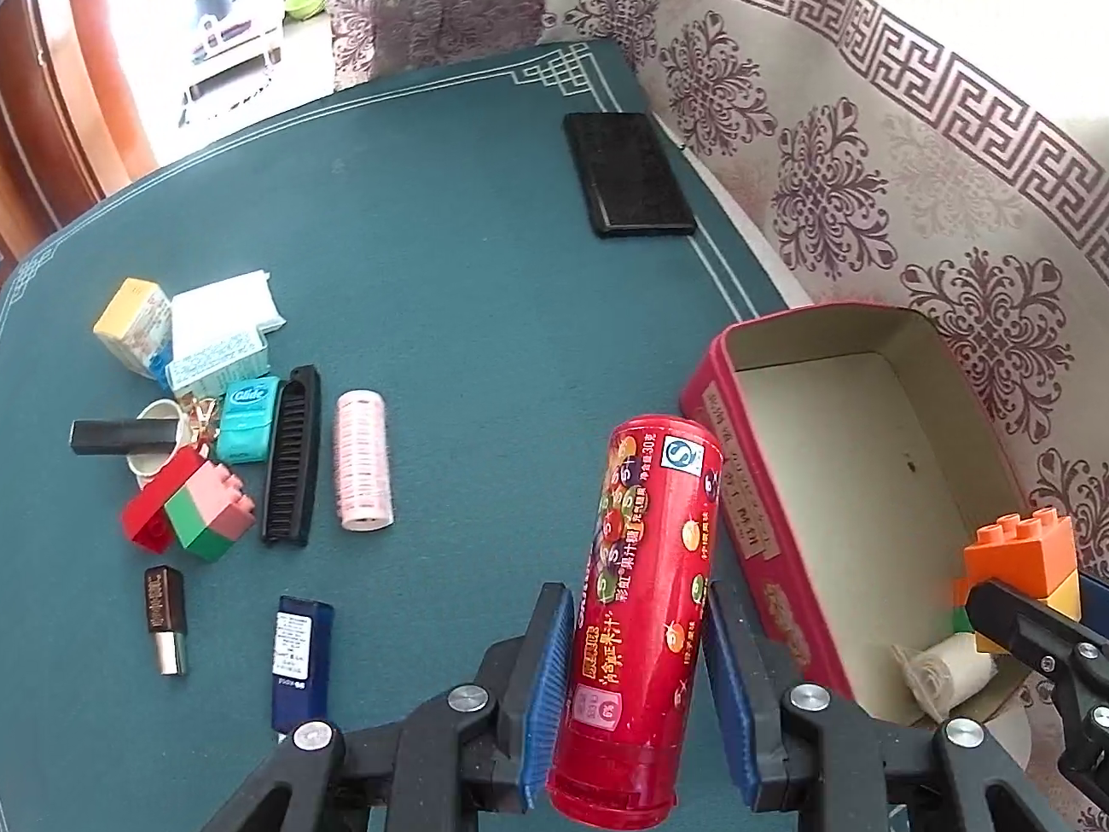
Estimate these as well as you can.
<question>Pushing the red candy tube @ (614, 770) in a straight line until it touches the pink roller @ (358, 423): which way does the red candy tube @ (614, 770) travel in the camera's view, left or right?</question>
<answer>left</answer>
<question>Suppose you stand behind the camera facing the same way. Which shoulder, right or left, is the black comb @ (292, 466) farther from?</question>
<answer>right</answer>
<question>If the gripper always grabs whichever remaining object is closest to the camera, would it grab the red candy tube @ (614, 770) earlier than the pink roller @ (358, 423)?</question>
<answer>yes</answer>
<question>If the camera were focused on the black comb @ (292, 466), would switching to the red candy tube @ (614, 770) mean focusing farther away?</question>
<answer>no</answer>
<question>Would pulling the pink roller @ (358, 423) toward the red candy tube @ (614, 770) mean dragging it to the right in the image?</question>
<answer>yes</answer>
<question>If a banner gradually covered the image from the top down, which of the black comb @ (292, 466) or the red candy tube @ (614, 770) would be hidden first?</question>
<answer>the black comb</answer>
